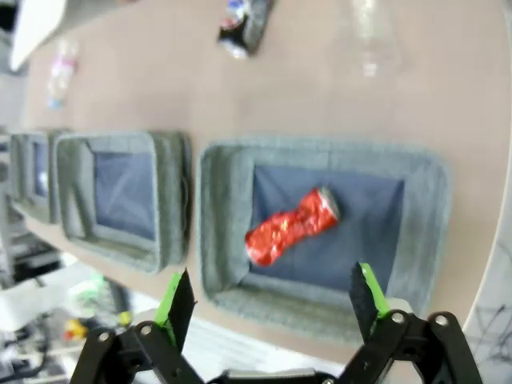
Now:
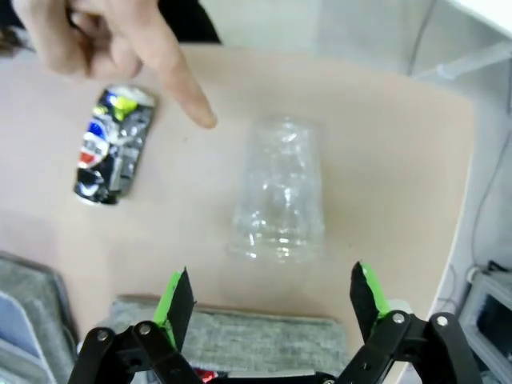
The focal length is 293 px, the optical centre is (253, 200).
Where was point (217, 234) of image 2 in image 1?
[323, 71]
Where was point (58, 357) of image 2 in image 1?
[170, 204]
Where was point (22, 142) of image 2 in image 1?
[167, 39]
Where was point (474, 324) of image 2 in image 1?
out of view
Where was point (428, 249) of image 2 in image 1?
[493, 85]
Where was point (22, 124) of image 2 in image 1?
[167, 28]
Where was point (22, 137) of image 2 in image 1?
[167, 36]
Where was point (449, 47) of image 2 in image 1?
out of view
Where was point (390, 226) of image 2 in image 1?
[455, 62]
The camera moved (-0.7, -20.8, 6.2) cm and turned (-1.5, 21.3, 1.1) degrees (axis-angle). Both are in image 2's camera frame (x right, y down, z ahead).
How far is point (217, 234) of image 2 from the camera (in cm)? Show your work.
Same point in image 1: (323, 71)
Lens distortion: too large to triangulate
Depth ≈ 28.6 cm
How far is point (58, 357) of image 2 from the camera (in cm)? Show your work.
Same point in image 1: (170, 204)
Lens distortion: too large to triangulate
Depth ≈ 28.4 cm
